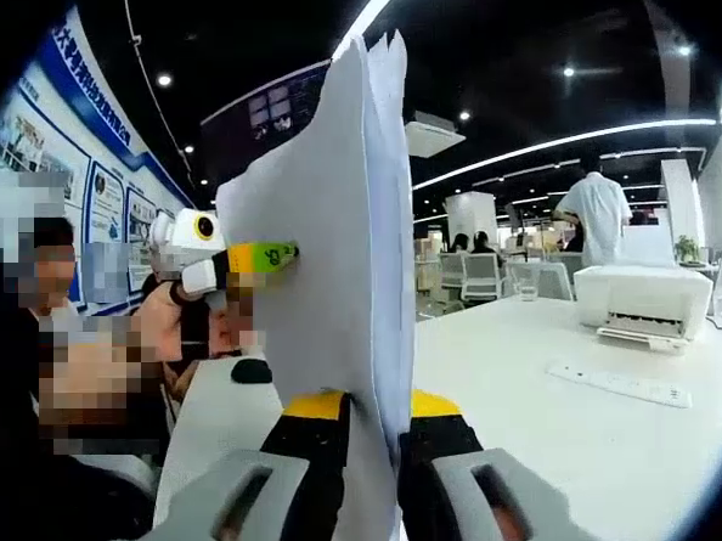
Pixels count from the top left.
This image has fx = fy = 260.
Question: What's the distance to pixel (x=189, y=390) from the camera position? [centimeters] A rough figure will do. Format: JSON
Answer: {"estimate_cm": 35}

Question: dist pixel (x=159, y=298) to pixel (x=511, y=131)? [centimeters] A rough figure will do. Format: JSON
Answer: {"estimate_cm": 432}

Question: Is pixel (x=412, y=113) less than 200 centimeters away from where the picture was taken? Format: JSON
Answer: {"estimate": false}

